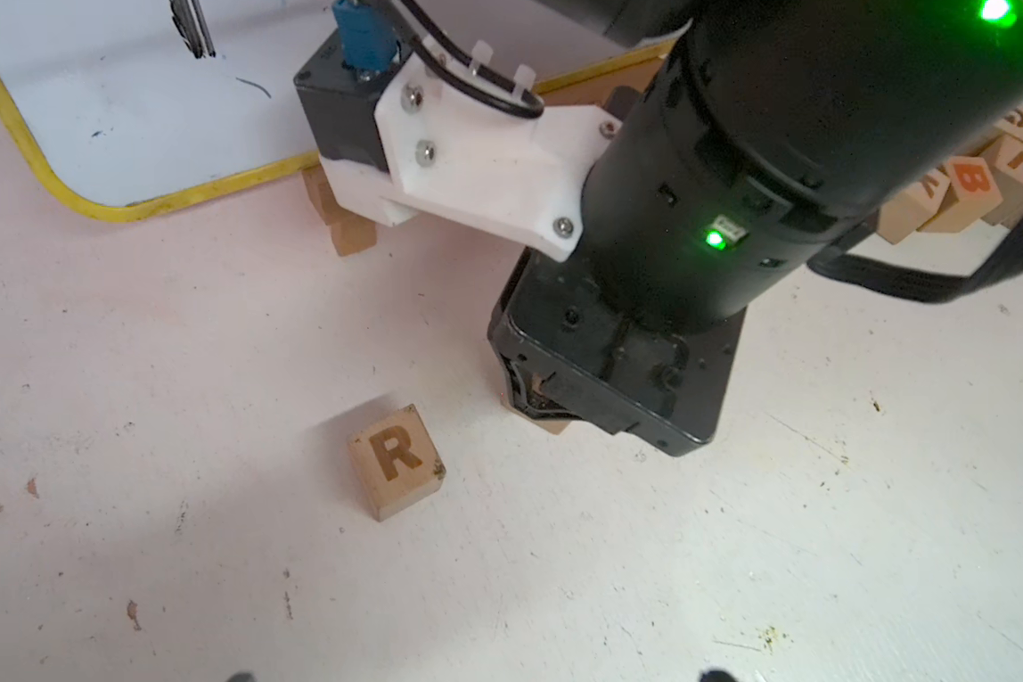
The small light-wood cube at [400, 470] — how wide is it in reality in centimetres?

The physical width of the small light-wood cube at [400, 470] comes out to 3.0 centimeters.

